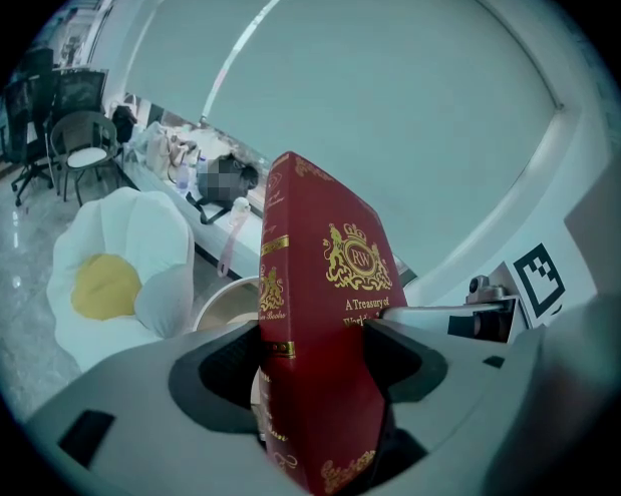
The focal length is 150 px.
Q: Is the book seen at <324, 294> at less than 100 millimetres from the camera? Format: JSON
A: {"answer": true}
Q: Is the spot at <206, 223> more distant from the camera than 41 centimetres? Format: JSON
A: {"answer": true}
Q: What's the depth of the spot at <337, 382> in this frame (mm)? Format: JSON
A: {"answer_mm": 65}
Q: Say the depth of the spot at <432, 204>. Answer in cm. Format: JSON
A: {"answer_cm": 65.0}
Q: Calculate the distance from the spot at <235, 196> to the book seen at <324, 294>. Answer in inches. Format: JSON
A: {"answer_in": 36.6}
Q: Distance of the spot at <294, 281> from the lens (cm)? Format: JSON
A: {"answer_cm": 7.5}
